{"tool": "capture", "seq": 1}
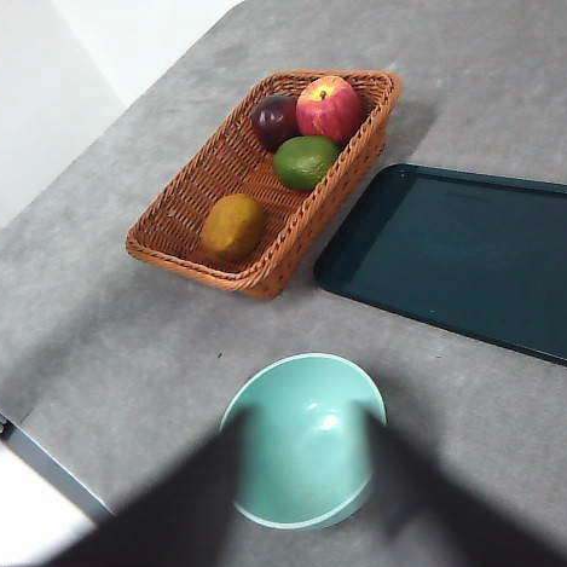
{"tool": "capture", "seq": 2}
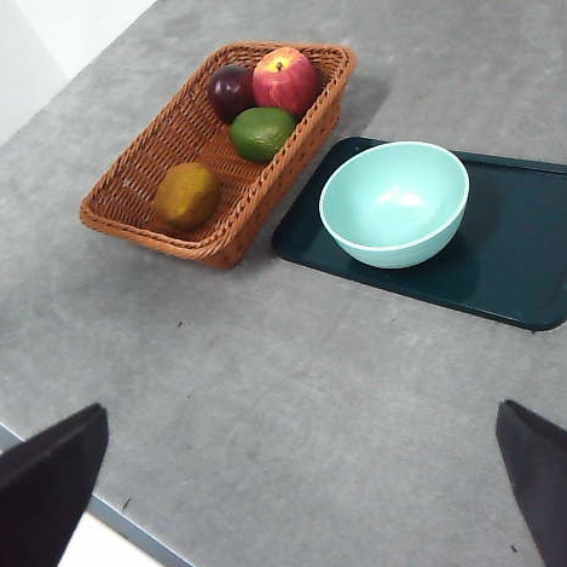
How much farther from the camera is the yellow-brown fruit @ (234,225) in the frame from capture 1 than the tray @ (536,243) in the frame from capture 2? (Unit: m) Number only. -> 0.094
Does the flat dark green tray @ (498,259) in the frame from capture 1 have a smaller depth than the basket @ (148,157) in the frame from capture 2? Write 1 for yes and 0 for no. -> 1
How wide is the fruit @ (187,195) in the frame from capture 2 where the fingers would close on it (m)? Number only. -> 0.059
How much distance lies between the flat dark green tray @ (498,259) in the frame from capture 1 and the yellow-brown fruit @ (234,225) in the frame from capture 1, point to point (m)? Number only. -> 0.245
